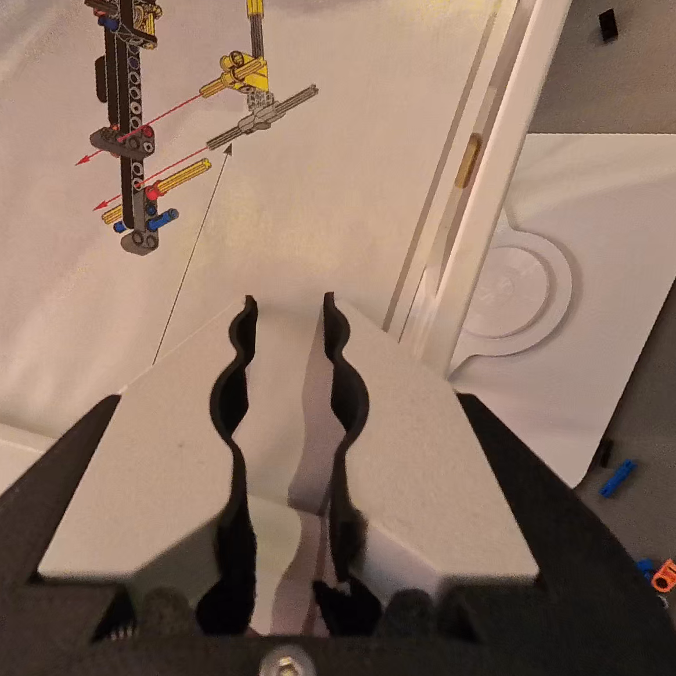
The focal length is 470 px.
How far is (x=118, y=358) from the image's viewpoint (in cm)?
14.3

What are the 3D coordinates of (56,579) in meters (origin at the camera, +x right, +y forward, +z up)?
(-0.038, 0.057, -0.032)

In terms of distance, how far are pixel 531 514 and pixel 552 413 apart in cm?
23.7

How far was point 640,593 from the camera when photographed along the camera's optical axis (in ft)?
0.209

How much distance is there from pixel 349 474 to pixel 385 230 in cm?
10.0

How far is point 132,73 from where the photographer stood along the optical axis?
0.149m

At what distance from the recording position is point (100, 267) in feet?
0.472

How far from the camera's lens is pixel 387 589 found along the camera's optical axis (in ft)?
0.231

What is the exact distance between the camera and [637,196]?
296mm

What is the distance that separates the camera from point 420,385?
9.9 centimetres

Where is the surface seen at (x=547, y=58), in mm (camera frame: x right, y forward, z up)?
(64, 156, 87)

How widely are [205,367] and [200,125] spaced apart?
0.306 feet

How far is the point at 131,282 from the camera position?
5.72 inches

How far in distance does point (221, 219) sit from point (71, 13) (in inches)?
3.24

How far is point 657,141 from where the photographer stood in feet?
0.975

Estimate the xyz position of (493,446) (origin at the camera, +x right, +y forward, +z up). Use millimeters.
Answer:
(26, 85, -19)

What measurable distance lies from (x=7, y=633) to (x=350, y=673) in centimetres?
4.1
